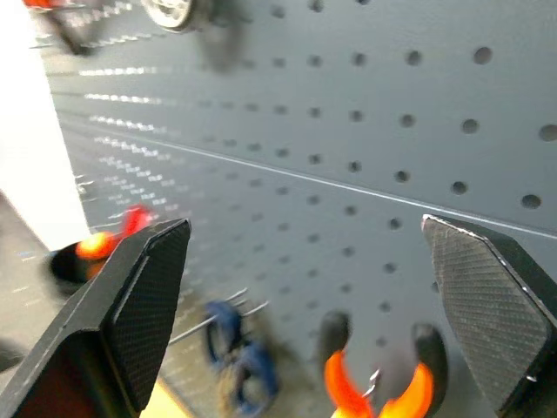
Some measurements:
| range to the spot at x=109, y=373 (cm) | 6.2 |
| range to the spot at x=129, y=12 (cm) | 26.9 |
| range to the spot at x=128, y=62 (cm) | 29.9 |
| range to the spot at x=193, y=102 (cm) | 25.2 |
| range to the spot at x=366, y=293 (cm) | 19.8 |
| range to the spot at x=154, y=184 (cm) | 34.7 |
